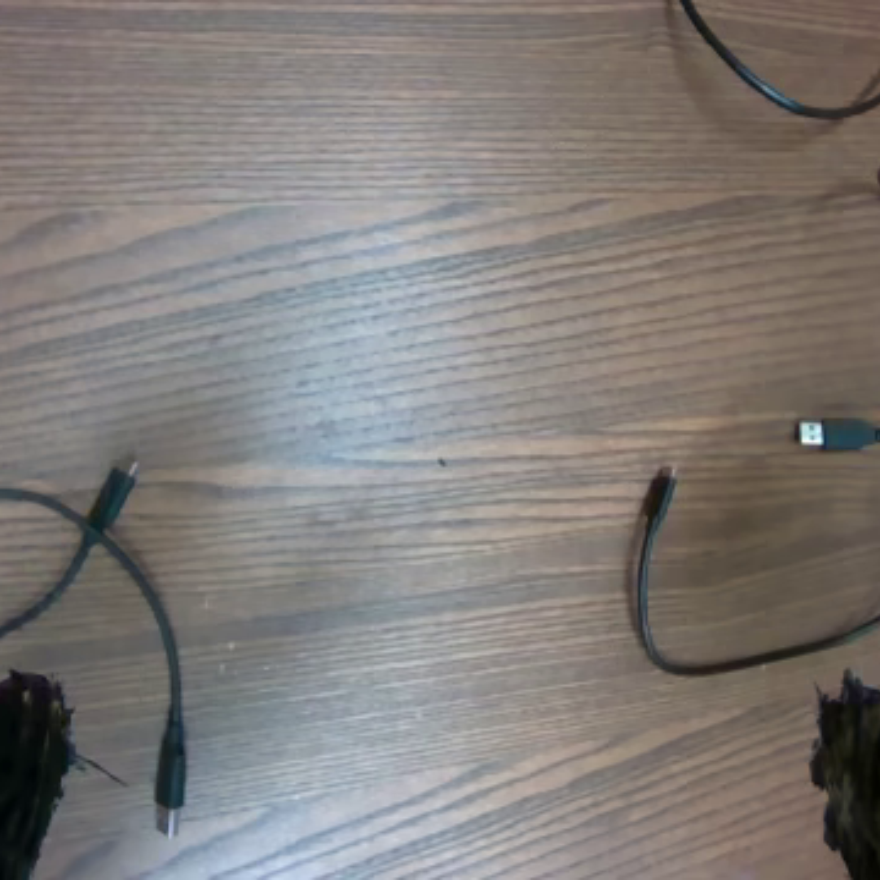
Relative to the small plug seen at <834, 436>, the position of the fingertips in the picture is lower.
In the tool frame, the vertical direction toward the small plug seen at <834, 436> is down.
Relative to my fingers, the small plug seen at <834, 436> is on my right.
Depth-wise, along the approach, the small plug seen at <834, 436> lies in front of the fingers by 0.336 metres.
